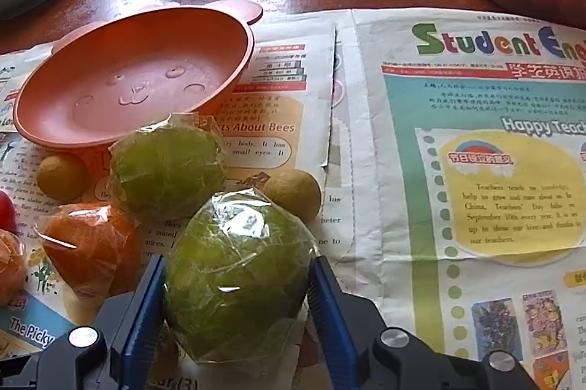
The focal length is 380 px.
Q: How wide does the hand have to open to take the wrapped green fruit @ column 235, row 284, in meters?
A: around 0.041m
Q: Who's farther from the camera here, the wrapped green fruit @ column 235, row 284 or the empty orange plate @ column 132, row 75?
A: the empty orange plate
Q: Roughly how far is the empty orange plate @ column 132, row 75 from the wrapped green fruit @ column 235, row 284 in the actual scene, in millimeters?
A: around 193mm
